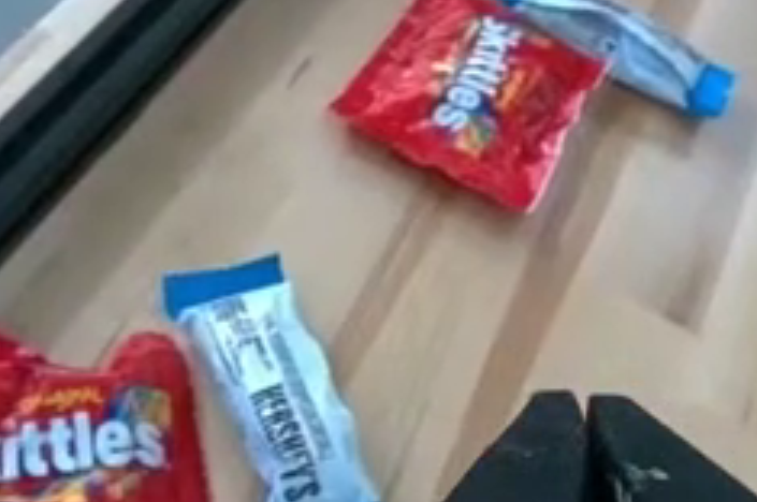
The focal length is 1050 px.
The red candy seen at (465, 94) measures 7.0 centimeters across.
